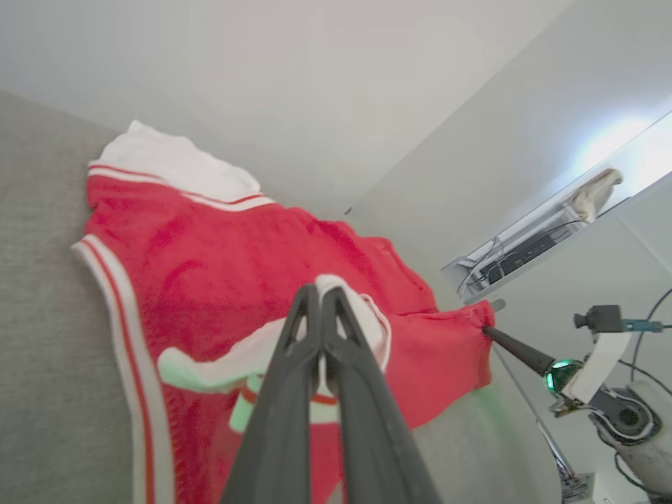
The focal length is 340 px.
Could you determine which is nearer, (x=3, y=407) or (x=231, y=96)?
(x=3, y=407)

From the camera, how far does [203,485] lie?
164mm

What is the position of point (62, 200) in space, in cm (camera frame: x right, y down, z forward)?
(-17.8, -3.4, 21.2)

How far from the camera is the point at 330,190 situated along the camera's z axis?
0.73 metres

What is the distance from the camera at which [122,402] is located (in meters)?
0.17

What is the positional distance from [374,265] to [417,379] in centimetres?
13.8

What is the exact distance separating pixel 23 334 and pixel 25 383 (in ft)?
0.08

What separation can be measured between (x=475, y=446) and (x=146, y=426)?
338 mm

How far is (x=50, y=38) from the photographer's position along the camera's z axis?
0.32 metres

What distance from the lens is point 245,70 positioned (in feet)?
1.47

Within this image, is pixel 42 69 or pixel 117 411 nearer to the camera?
pixel 117 411

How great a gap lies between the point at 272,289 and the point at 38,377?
15.1cm

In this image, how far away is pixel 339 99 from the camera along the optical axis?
551mm

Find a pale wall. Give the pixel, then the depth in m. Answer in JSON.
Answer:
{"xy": [295, 70], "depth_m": 0.479}

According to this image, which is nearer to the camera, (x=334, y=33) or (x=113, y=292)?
(x=113, y=292)

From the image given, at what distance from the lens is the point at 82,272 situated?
0.19m

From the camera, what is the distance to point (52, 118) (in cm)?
25.2

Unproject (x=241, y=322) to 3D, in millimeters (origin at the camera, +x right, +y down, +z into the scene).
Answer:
(-65, 49, 237)
